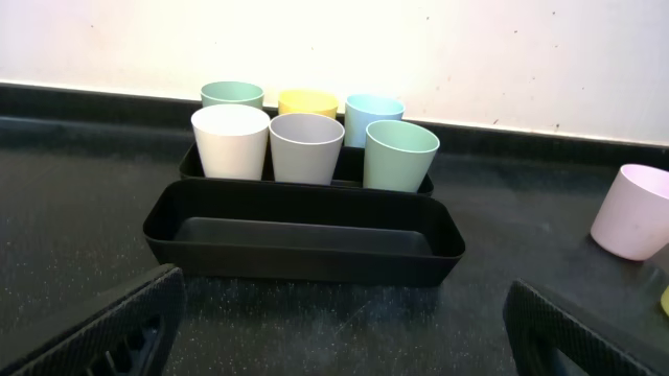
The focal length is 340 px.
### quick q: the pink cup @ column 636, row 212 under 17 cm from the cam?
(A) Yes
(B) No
(B) No

